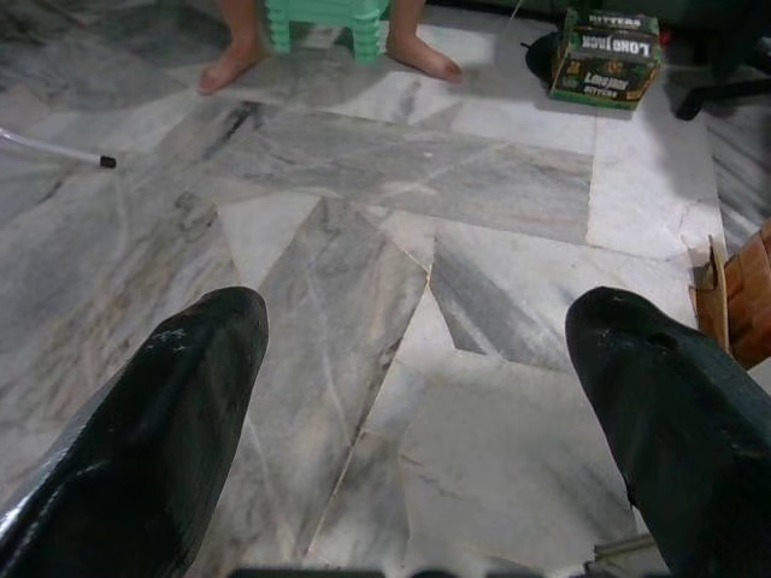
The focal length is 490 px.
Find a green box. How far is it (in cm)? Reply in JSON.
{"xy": [606, 63], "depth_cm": 114.1}
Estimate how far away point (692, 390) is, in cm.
6.4
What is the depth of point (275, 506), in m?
0.713
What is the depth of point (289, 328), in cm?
87.7
